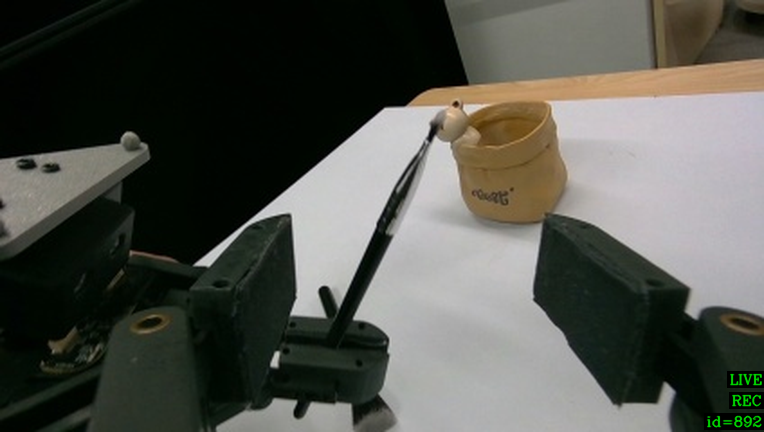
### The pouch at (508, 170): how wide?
approximately 75 mm

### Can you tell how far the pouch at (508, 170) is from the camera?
approximately 282 mm

